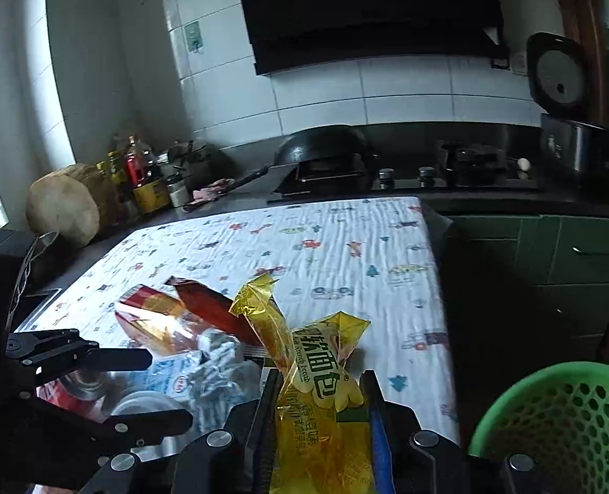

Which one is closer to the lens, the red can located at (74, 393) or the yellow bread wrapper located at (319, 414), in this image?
the yellow bread wrapper
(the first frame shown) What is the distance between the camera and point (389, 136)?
around 44.4 in
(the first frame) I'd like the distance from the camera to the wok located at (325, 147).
around 36.5 in
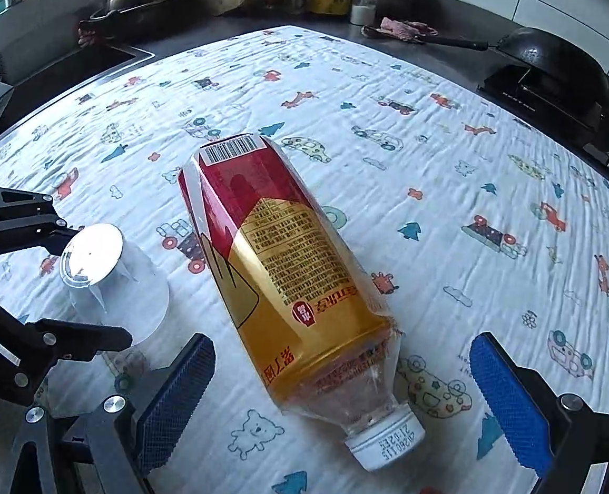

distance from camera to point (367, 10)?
around 25.3 in
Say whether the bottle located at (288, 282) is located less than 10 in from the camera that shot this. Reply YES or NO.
YES
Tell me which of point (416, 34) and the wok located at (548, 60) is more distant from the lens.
point (416, 34)
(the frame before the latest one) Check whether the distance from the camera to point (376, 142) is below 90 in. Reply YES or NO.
YES
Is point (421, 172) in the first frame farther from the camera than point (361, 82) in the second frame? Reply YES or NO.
YES
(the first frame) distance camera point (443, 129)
around 42.1 in
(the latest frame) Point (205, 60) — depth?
around 17.3 in
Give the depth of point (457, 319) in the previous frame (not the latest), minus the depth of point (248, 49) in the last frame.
14.0 in
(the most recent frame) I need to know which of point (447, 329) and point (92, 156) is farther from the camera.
point (92, 156)
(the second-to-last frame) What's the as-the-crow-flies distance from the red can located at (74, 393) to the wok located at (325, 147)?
around 34.2 in
